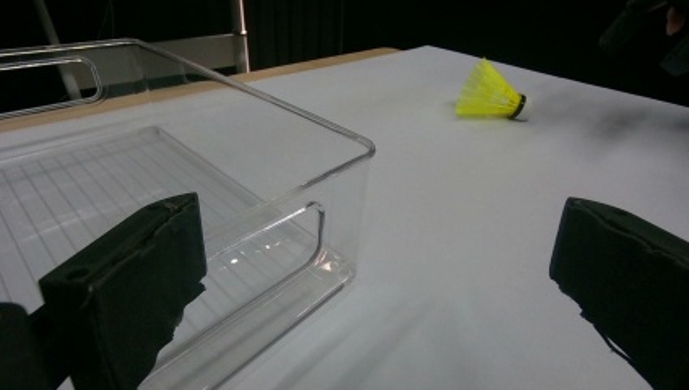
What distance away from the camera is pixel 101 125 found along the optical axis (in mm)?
314

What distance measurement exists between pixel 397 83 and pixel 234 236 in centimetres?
39.9

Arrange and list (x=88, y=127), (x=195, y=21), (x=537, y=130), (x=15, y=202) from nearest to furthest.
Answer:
1. (x=15, y=202)
2. (x=88, y=127)
3. (x=537, y=130)
4. (x=195, y=21)

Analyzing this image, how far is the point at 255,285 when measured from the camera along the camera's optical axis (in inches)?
7.17

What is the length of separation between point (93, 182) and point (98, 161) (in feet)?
0.10

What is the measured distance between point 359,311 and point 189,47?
1.77 metres

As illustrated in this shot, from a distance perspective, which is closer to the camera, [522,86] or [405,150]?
[405,150]

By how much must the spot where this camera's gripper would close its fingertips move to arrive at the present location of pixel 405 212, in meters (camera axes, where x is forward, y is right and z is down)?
(0.129, 0.032, 0.004)

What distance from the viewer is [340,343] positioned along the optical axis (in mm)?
160

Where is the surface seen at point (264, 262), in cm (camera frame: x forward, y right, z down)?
(19.5, -4.5, 3.7)

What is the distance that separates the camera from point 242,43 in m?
1.68

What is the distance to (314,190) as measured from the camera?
0.422 ft

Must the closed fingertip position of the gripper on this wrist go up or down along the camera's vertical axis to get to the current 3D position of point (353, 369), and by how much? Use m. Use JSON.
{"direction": "down", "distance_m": 0.067}

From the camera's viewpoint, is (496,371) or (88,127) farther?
(88,127)

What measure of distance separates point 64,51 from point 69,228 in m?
0.14

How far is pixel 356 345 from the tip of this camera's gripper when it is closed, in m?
0.08

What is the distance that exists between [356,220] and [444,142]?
0.20 m

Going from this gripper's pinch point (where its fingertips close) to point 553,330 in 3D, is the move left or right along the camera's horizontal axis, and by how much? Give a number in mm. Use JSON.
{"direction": "right", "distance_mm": 94}

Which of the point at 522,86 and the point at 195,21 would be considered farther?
the point at 195,21

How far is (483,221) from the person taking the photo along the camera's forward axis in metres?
0.24

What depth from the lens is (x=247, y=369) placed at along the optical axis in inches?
5.81

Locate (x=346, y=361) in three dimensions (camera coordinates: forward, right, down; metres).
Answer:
(0.153, 0.001, 0.073)

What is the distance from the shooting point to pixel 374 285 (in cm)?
18.9

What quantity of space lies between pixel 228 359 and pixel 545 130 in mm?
374

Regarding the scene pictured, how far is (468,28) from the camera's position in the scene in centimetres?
69.4

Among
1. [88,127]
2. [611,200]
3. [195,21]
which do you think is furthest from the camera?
[195,21]

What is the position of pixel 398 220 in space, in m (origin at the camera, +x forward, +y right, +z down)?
(0.234, 0.036, 0.016)
